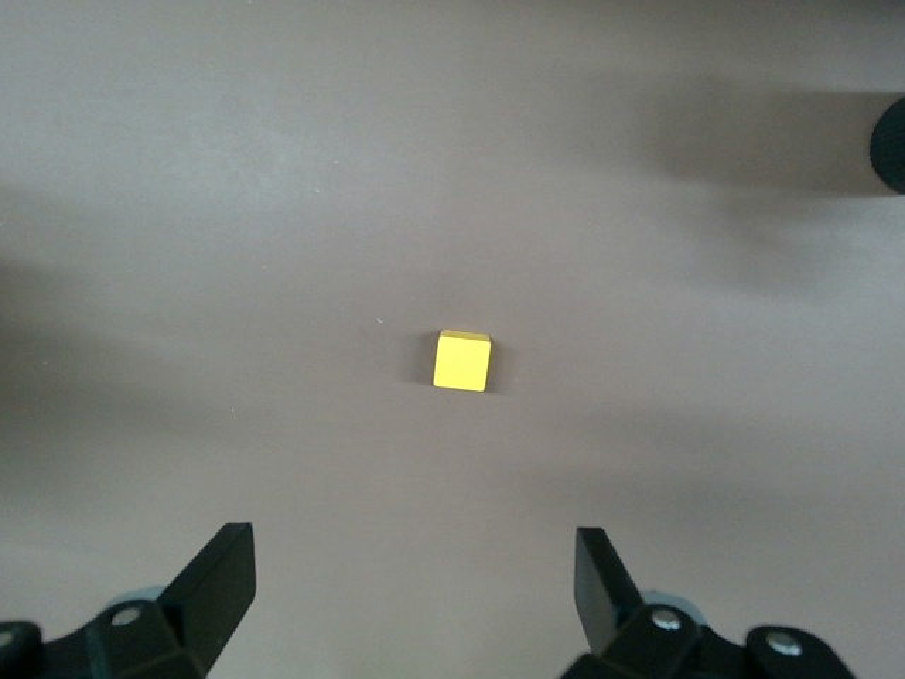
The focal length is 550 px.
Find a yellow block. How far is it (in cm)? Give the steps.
Pixel: (461, 362)
Endpoints: (433, 357), (490, 364)
Span in the image = sqrt((490 - 433)**2 + (364 - 357)**2) = 57 px
True span ~ 5.4 cm
Depth = focal length * true span / span in the image = 550 * 5.4 / 57 = 52.1 cm
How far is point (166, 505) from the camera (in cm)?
60.8
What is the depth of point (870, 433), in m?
0.57
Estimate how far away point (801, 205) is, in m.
0.54
